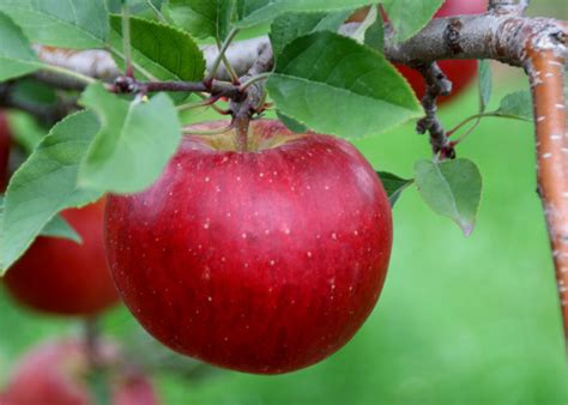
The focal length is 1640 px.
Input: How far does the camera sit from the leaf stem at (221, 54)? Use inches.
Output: 18.0in
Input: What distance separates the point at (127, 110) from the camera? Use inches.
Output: 16.1in
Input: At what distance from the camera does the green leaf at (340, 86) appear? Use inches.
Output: 17.4in
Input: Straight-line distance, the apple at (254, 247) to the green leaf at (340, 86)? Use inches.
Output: 2.1in
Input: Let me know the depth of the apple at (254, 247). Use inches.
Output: 18.2in
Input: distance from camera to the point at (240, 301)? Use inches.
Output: 18.5in
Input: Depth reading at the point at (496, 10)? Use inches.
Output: 19.0in
